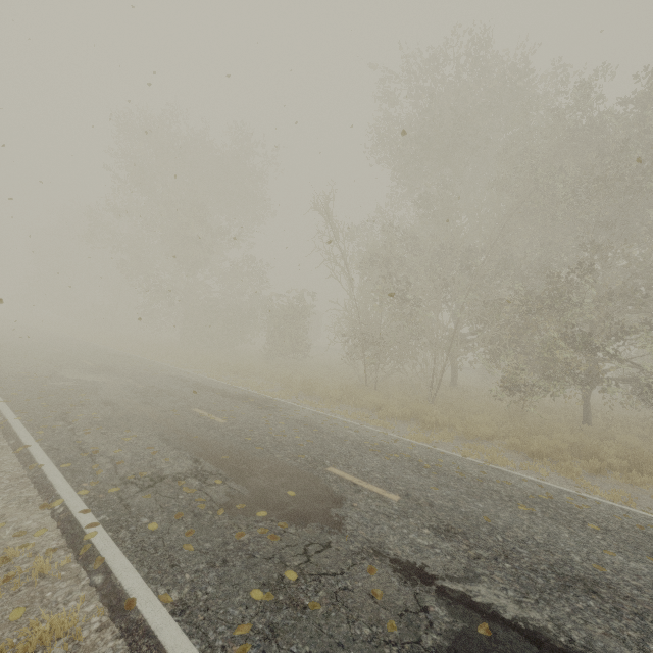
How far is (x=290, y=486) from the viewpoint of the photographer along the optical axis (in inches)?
219

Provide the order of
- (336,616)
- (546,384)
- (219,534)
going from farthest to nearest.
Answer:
(546,384) > (219,534) > (336,616)

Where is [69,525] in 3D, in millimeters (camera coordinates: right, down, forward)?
(-3328, 2587, 4234)

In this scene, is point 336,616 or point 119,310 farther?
point 119,310

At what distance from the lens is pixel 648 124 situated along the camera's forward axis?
34.7ft

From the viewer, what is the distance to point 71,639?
114 inches

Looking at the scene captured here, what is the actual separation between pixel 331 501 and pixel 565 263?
15.5m

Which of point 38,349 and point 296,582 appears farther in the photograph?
point 38,349

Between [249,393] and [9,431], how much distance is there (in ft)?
22.9

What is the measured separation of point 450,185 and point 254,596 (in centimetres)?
1790

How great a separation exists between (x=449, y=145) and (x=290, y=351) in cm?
1528

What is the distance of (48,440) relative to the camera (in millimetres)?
6598

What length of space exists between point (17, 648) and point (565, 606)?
5.21m

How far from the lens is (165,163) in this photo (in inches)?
893

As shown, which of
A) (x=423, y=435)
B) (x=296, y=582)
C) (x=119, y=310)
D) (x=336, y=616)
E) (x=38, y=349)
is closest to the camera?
(x=336, y=616)

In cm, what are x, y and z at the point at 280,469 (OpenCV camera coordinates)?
(-87, 269, 613)

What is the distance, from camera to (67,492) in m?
4.89

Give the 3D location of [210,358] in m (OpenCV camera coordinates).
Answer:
(-7.45, 2.07, 21.02)

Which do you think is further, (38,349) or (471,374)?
(471,374)

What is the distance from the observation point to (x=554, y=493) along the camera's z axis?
21.6ft

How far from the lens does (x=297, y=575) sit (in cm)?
361

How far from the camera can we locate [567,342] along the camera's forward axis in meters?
10.9
